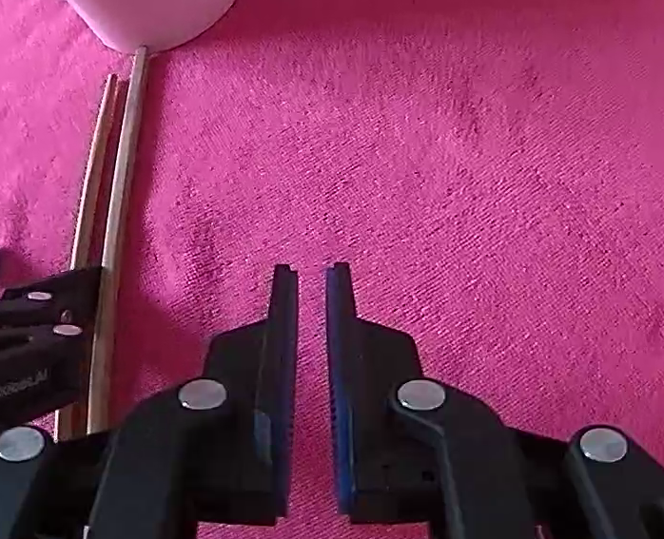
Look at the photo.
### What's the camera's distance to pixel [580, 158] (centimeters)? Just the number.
18.1

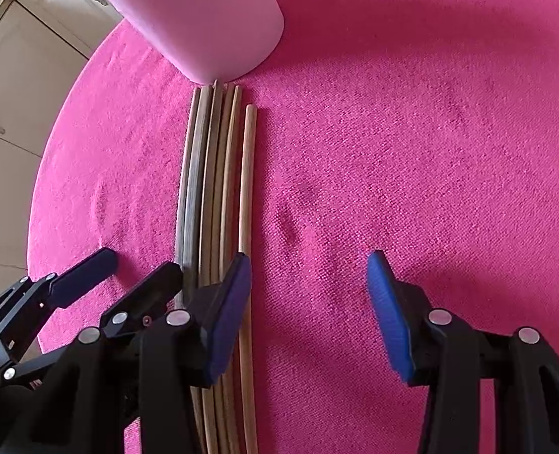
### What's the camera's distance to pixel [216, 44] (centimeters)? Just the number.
14.6

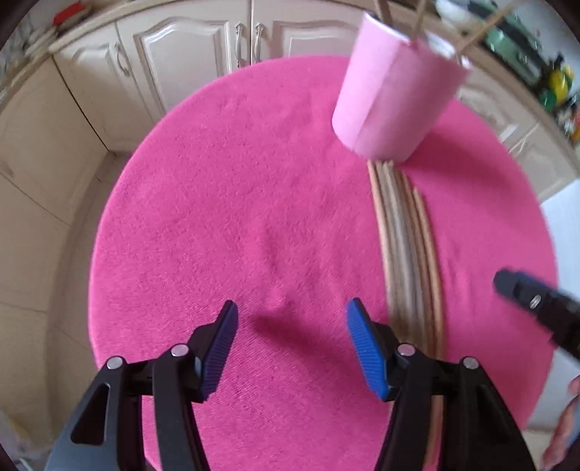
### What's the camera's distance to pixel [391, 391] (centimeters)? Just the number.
6.0

